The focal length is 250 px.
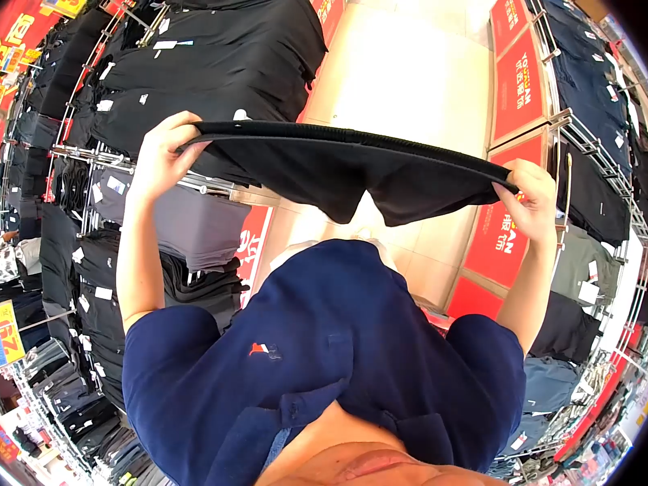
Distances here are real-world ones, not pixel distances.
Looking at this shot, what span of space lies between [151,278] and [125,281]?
4.5 centimetres

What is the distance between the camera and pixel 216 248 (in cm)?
74.3

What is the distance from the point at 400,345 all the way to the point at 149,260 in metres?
0.36

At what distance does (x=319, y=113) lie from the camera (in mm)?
1380

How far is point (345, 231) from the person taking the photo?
1.41 metres

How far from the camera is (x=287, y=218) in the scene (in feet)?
4.94

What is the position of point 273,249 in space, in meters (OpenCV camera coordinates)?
(-0.295, 0.035, 1.428)

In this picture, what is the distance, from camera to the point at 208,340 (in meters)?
0.26

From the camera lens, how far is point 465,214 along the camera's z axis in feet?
4.39

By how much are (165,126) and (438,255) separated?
1468 mm

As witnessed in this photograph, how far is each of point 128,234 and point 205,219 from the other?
1.289 feet

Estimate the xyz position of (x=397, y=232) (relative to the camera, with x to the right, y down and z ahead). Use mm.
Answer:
(415, -57, 1360)

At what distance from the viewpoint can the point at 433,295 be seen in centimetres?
135.3

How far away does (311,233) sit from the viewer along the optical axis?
153.4 cm

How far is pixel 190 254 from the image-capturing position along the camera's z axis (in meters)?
0.67

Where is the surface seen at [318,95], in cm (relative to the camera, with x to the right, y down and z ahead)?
(-1.8, -89.2, 131.9)

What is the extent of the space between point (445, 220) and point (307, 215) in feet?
2.77

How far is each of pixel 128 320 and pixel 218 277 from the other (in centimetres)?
54.4
